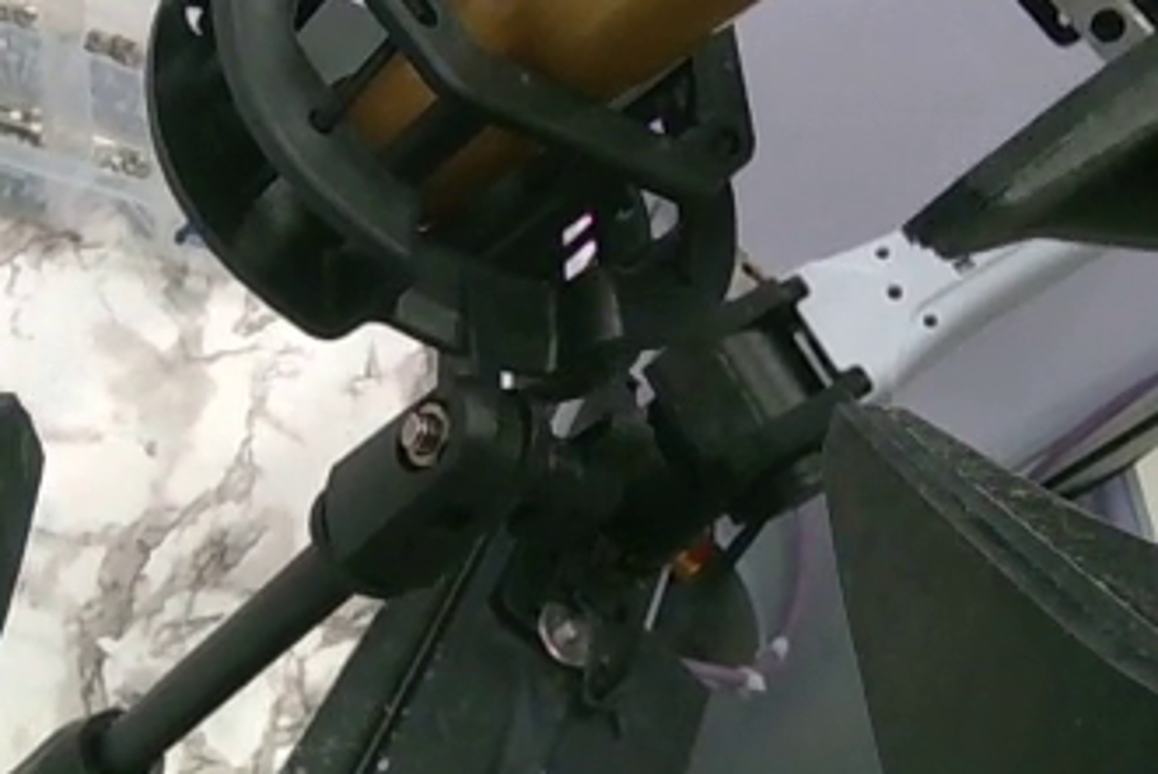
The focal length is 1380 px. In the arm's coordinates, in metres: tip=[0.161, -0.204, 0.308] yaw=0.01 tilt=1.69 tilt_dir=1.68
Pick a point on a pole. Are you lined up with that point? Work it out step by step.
Pole: pixel (176, 691)
Going straight down, the gripper lands: below the picture
Gap right in the picture ~ 0.025 m
Gap up in the picture ~ 0.037 m
Picture right, in the arm's axes = (cos(yaw), sin(yaw)) = (cos(0.01), sin(0.01)) = (1.000, 0.010)
Picture up, in the arm's axes = (-sin(yaw), cos(yaw)) = (-0.010, 1.000)
Move = gap right * picture right + gap up * picture up = 0.025 * (1.000, 0.010) + 0.037 * (-0.010, 1.000) = (0.025, 0.037) m
Goal = tip + move = (0.161, -0.204) + (0.025, 0.037) = (0.186, -0.167) m
Distance to move = sqrt(0.025**2 + 0.037**2) = 0.045 m
Lined up (within 0.02 m)? 0.045 >= 0.02, so no
